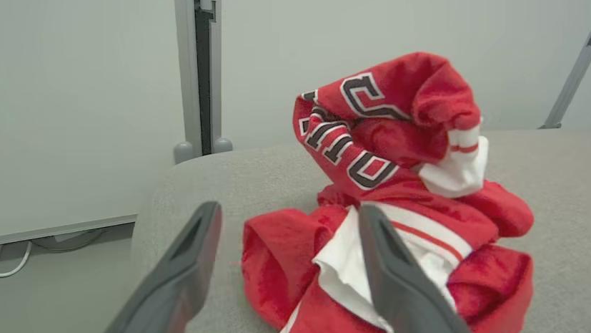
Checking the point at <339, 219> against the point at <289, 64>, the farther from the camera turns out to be the point at <289, 64>.
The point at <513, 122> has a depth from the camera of 1112 millimetres.
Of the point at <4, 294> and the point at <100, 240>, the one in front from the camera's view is the point at <4, 294>.
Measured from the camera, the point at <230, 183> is 396 millimetres away.
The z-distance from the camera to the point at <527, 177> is 451 millimetres.
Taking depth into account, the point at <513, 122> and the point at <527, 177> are 782 millimetres apart.
